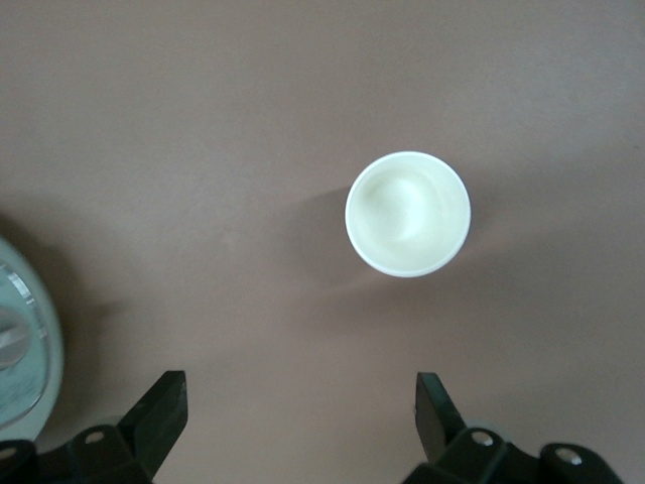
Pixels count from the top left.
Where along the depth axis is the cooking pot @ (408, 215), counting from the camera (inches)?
approx. 12.6 in
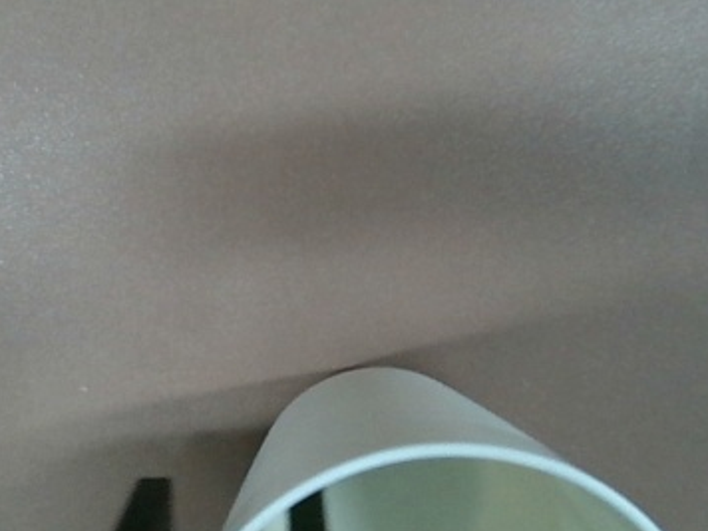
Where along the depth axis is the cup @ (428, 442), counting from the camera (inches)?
approx. 4.3 in
